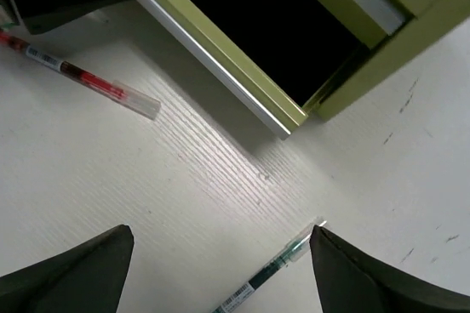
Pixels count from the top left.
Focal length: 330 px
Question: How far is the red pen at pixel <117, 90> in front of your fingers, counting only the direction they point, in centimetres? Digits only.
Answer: 15.6

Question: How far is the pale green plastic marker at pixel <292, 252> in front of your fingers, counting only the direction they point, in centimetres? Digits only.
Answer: 6.0

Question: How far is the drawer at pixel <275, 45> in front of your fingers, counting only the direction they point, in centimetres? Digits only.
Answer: 17.6

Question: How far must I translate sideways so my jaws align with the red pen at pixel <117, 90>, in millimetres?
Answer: left: 91

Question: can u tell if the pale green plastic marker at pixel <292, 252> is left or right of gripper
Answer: right

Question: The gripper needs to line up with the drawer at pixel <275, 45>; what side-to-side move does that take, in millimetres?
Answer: right: 37

